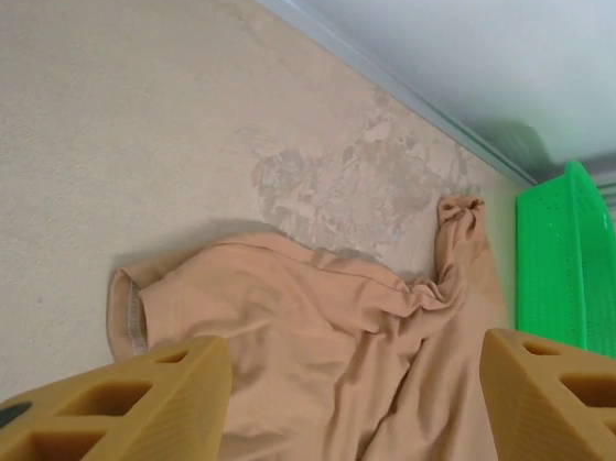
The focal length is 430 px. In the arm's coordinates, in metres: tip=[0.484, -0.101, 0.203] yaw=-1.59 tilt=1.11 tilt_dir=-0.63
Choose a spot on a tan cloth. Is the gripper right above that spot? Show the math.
Tan cloth: pixel (356, 361)
Going straight down, the gripper lands at: (66, 351)
Error right in the image ≈ 0.217 m
Error up in the image ≈ -0.003 m
Image right, in the arm's axes = (cos(yaw), sin(yaw)) = (cos(-1.59), sin(-1.59)) = (-0.019, -1.000)
Image up, in the arm's axes = (-sin(yaw), cos(yaw)) = (1.000, -0.019)
Move = error right * image right + error up * image up = 0.217 * (-0.019, -1.000) + (-0.003) * (1.000, -0.019) = (-0.007, -0.217) m
Target = tip + move = (0.484, -0.101) + (-0.007, -0.217) = (0.477, -0.318) m
Length of the move = sqrt((-0.007)^2 + (-0.217)^2) = 0.217 m
Lined up (within 0.02 m)? 0.217 >= 0.02, so no
